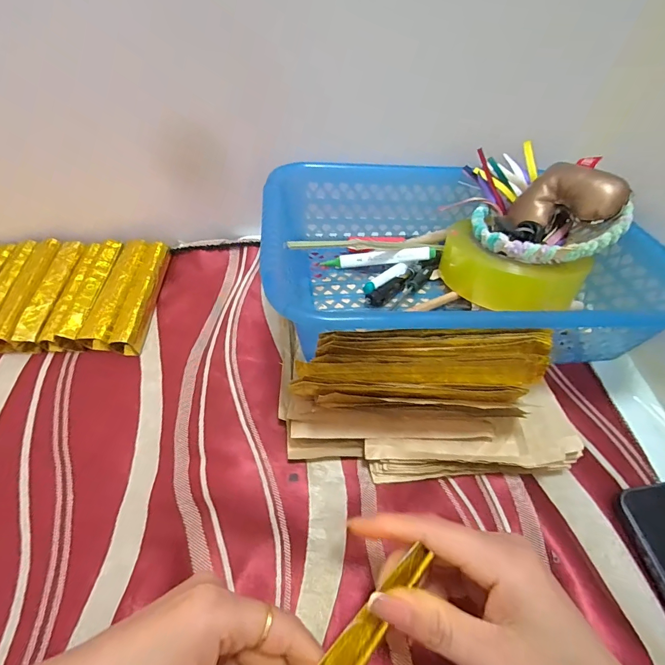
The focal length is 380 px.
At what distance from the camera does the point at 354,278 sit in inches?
14.95

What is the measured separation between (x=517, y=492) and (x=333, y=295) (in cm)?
21.8

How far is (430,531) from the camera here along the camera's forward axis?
0.596ft

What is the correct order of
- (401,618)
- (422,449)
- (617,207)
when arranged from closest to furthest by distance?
1. (401,618)
2. (422,449)
3. (617,207)

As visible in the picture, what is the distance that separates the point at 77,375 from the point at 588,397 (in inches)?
17.38

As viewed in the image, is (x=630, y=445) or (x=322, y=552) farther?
(x=630, y=445)

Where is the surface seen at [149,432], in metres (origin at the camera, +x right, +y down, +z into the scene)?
(-0.144, 0.079, 0.298)

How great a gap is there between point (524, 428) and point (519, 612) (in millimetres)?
145

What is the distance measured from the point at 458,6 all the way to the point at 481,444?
1.756 feet

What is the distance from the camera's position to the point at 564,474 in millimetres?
281

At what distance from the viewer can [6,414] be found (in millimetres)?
306

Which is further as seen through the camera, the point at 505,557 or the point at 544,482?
the point at 544,482

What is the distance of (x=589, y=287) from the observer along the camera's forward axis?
0.367m

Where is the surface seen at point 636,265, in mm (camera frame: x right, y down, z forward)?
(261, -58, 326)

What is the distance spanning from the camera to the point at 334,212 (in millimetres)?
411

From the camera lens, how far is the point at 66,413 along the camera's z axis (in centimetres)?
30.8

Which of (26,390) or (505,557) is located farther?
(26,390)

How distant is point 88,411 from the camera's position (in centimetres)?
30.9

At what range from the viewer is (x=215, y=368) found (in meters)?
0.331

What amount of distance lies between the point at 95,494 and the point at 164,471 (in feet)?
0.156

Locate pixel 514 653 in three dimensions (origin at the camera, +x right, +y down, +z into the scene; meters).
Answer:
(0.073, 0.129, 0.153)

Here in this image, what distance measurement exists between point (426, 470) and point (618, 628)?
0.135 metres

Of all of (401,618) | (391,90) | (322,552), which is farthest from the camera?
(391,90)
